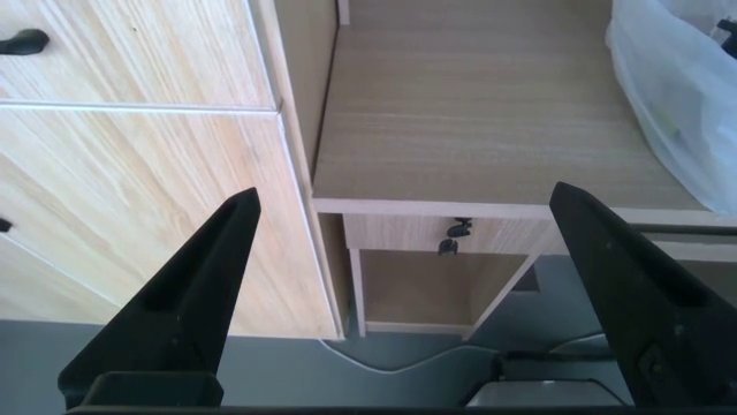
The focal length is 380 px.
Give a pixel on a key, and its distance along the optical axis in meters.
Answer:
(454, 234), 0.456 meters

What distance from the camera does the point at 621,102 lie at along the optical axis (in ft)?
1.650

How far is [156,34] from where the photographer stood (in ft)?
0.870

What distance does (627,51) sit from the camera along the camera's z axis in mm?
467

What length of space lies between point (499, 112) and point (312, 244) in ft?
0.986

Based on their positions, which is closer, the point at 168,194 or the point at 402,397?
the point at 168,194

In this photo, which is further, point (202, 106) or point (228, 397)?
point (228, 397)

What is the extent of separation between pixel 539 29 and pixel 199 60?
53.3 cm

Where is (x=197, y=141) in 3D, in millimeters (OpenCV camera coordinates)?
(-160, -71, 356)

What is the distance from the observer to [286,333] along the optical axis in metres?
0.937

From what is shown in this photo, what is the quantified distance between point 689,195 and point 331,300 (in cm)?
56.8

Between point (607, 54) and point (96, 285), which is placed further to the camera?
point (96, 285)

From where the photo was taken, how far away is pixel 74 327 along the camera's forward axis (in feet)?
3.609

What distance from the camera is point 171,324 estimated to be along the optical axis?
0.079 metres

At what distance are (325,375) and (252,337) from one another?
9.01 inches

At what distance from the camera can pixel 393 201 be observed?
1.343 feet

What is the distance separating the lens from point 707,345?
0.072 m

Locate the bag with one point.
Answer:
(679, 104)

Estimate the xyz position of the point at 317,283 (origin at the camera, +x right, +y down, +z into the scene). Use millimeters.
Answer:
(-86, 111, 644)
